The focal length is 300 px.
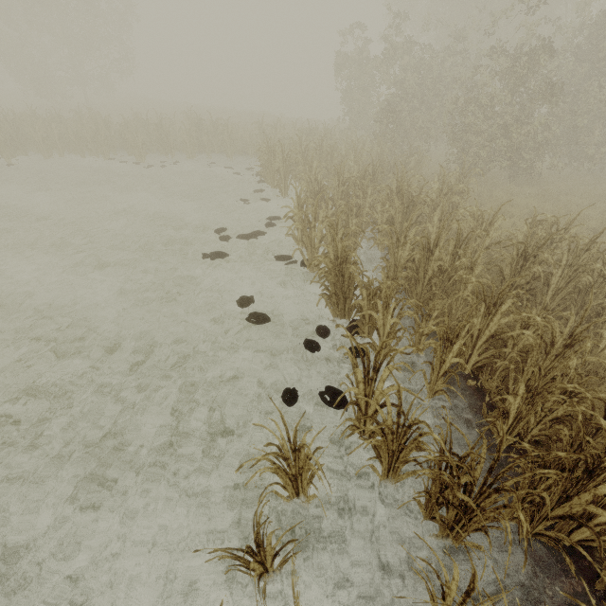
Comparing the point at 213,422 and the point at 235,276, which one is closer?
the point at 213,422

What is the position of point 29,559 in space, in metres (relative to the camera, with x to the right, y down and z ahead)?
(-2.98, 2.80, 3.31)

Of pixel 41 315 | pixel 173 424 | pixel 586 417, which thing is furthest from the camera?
pixel 41 315

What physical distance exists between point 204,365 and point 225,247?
4.44 meters

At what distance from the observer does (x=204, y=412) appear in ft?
15.6

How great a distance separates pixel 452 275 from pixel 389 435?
11.9 ft

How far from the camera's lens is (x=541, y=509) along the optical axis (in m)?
2.82

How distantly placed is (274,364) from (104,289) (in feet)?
15.4

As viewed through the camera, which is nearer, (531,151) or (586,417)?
(586,417)

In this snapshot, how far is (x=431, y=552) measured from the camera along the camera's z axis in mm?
3238

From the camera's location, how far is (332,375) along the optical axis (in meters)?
5.19

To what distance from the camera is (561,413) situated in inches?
138

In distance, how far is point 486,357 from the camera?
15.1 feet

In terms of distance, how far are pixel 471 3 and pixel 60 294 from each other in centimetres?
2669

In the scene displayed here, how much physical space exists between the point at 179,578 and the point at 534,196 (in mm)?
15533

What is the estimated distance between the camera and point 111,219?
10.2 metres

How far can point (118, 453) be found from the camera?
13.8 ft

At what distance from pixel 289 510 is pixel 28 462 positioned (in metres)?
3.58

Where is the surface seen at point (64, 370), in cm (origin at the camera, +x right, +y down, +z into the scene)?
(-416, 118, 529)

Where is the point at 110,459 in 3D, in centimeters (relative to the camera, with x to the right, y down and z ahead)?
(-264, 214, 414)

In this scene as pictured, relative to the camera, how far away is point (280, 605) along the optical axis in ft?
9.84

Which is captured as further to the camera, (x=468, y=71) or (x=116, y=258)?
(x=468, y=71)

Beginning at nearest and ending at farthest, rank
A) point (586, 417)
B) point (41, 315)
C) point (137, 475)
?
point (586, 417) → point (137, 475) → point (41, 315)
